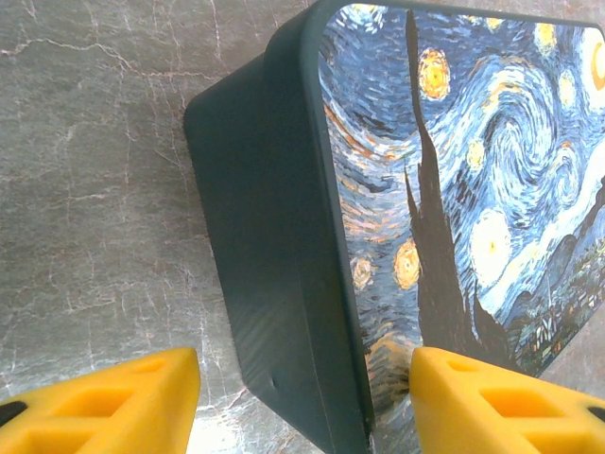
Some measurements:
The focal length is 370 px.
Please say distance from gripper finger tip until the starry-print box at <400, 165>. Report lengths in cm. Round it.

roughly 5 cm

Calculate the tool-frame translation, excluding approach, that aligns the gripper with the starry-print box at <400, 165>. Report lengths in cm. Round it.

2 cm right, then 5 cm up

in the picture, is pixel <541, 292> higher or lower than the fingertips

higher

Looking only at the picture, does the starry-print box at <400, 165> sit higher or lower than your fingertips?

higher

